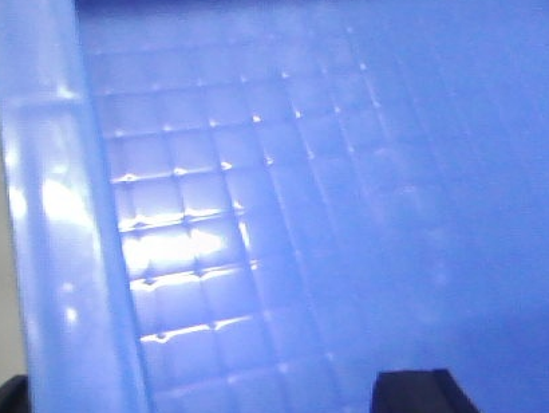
I need to know which is nearer the camera, the spot at (326, 217) or the spot at (481, 106). Use a full sentence.
Answer: Between the spot at (326, 217) and the spot at (481, 106), the one closer to the camera is the spot at (326, 217).
i need the depth for the spot at (541, 351)
Use a full sentence.
Answer: The scene depth at the spot at (541, 351) is 26.8 cm.
What's the z-distance of the spot at (530, 405) from the camera? Use a full sentence.
Answer: Measured from the camera, the spot at (530, 405) is 26.9 cm away.
What is the depth value of the spot at (384, 0)? Use a full sentence.
Answer: The spot at (384, 0) sits 34.2 cm from the camera.
depth from camera for the spot at (359, 34)
Use a full sentence.
Answer: In camera coordinates, the spot at (359, 34) has a depth of 33.3 cm.
What distance separates the spot at (230, 50) from the camera? Use a full sentence.
Answer: From the lens, the spot at (230, 50) is about 30.5 cm away.
